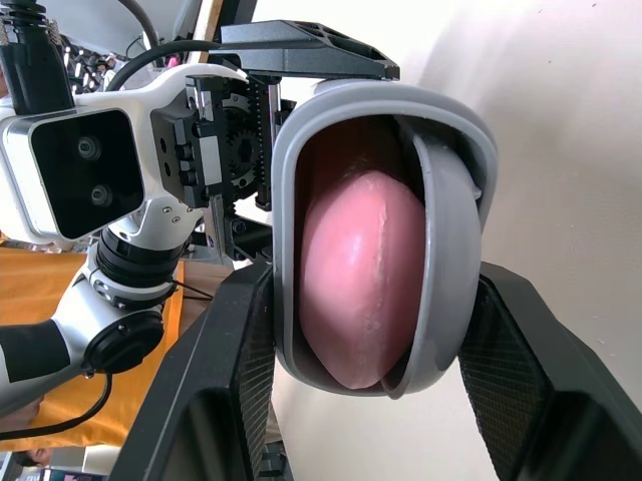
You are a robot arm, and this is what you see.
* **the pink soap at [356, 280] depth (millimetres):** 64
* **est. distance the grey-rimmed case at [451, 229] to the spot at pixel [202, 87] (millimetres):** 106
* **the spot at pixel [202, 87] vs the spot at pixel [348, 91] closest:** spot at pixel [348, 91]
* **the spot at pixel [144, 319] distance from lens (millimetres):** 290
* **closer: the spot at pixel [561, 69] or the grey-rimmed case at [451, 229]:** grey-rimmed case at [451, 229]
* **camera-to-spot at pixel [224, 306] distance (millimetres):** 67
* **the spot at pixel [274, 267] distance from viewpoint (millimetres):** 76
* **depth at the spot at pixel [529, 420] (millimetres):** 59
